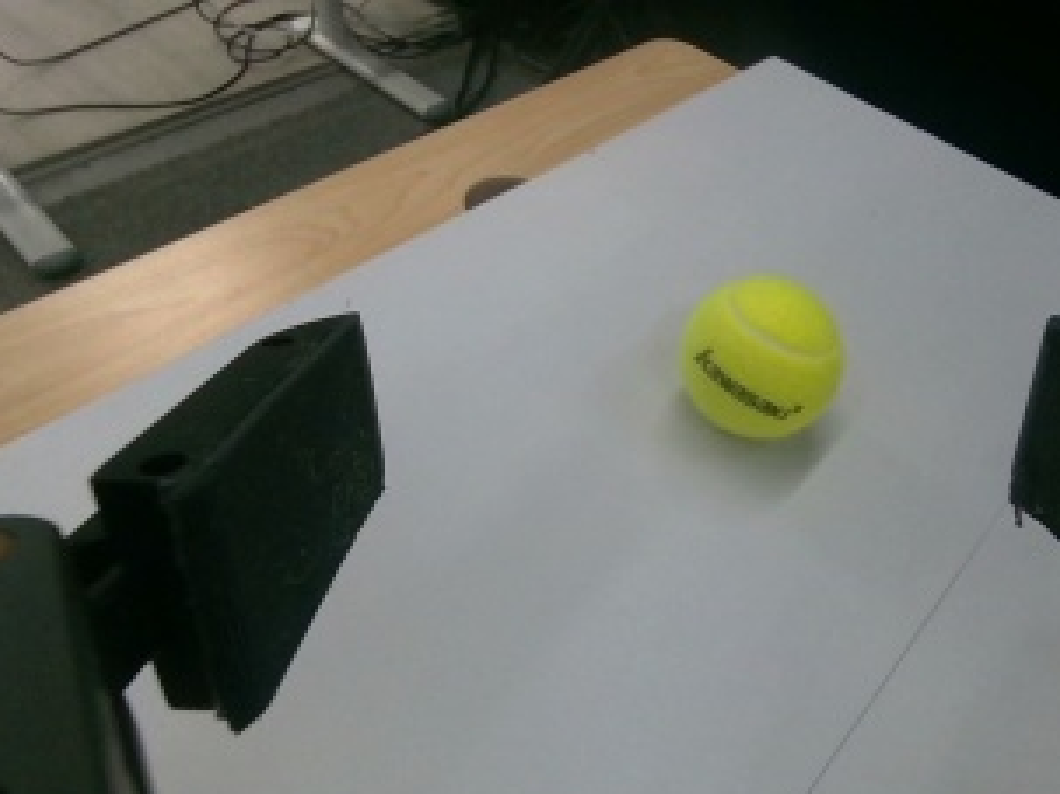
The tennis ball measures 6.3 centimeters across.
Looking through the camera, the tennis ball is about 28.3 centimeters away.
